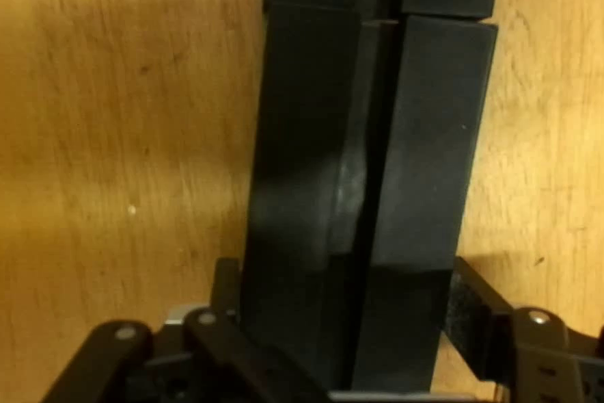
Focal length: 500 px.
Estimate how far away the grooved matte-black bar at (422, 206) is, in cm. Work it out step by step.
True span: about 2.6 cm
Edge pixels: (379, 200), (462, 212)
Span in the image = sqrt((462 - 379)^2 + (212 - 200)^2) = 84 px
Depth = focal length * true span / span in the image = 500 * 2.6 / 84 = 15.5 cm
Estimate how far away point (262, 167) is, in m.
0.15
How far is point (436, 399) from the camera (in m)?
0.10
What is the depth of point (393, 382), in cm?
16.7
